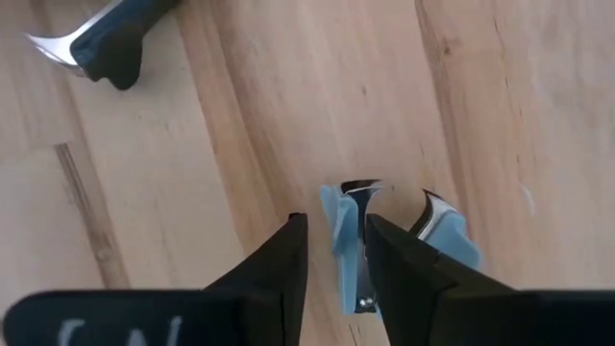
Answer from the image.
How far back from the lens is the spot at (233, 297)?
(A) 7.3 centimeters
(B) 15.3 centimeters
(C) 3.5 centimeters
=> (C) 3.5 centimeters
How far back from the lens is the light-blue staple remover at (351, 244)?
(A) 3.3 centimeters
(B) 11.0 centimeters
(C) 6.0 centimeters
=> (B) 11.0 centimeters
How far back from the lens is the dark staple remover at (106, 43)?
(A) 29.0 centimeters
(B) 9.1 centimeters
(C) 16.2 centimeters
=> (B) 9.1 centimeters
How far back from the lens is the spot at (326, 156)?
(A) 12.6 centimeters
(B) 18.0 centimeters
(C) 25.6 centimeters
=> (A) 12.6 centimeters
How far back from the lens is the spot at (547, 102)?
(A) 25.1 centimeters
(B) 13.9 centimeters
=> (B) 13.9 centimeters
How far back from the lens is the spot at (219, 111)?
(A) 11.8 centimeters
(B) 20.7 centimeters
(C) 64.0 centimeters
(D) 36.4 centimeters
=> (A) 11.8 centimeters
